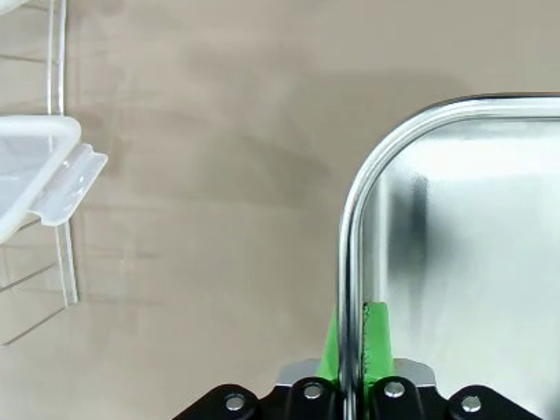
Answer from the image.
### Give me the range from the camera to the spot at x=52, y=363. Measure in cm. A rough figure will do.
Estimated at 40cm.

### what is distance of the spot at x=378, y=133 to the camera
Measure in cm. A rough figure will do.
32cm.

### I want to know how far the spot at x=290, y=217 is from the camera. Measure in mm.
I'd say 343mm.

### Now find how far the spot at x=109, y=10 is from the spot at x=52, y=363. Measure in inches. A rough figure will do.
~12in

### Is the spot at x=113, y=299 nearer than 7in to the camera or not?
no

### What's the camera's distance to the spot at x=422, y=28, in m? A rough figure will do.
0.30m from the camera.

